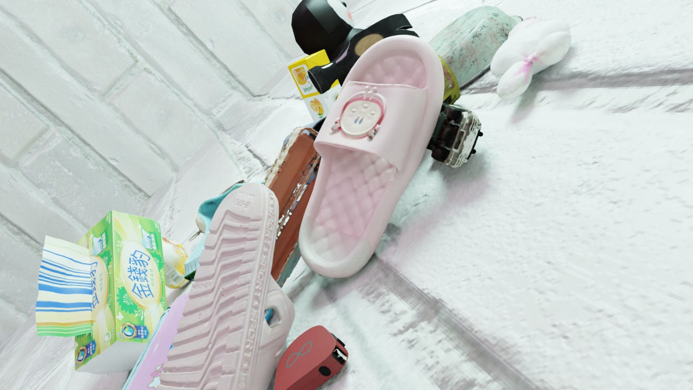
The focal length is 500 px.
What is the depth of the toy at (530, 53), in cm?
45.8
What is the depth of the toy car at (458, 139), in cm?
43.7
